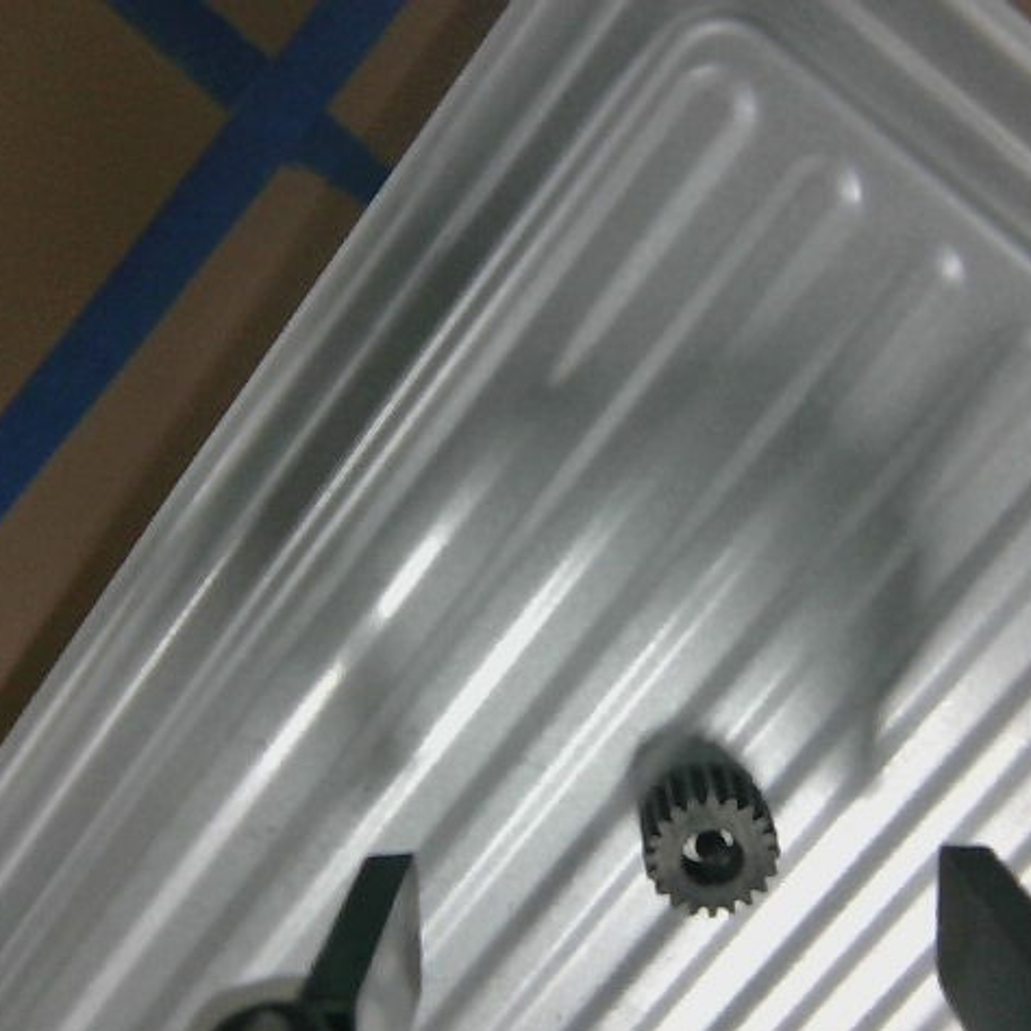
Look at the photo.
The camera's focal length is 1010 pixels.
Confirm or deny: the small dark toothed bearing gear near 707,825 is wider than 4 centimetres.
nope

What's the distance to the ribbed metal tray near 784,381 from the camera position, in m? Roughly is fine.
0.16 metres

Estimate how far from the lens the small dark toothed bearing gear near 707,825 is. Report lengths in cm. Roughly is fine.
16 centimetres

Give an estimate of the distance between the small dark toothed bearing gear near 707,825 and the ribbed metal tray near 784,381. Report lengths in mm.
70 millimetres

